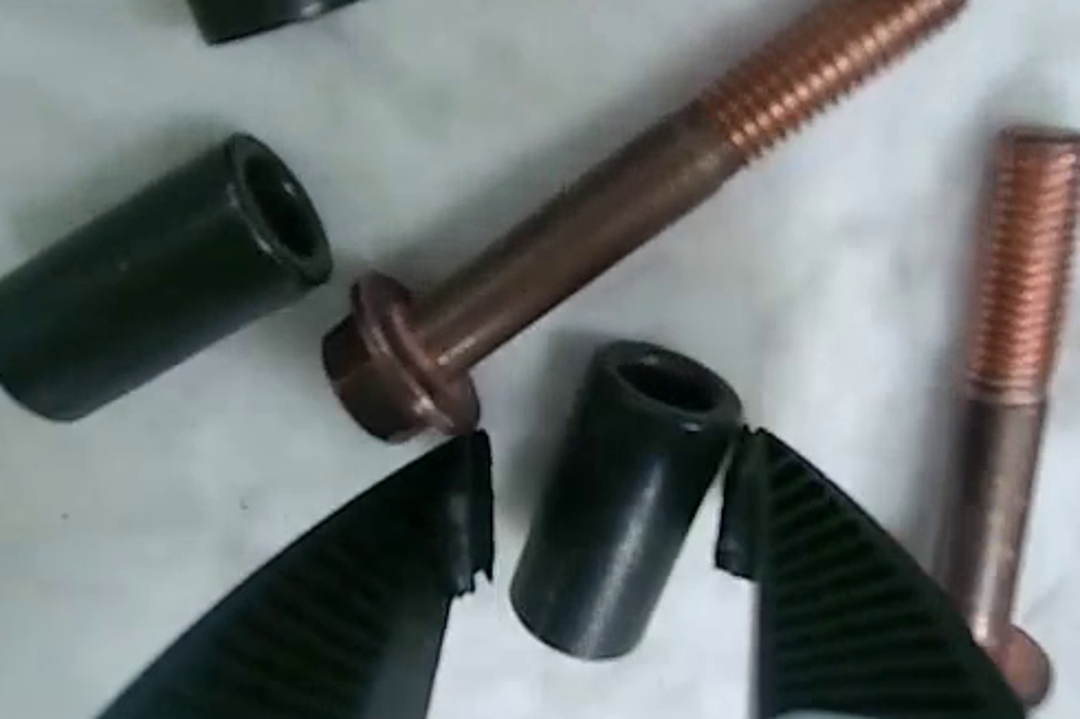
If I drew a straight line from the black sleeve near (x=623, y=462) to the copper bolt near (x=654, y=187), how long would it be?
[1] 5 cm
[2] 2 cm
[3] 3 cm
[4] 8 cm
[3]
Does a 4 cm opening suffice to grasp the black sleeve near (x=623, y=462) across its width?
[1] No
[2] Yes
[2]
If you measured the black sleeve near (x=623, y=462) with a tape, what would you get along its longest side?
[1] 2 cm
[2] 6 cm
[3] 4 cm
[3]
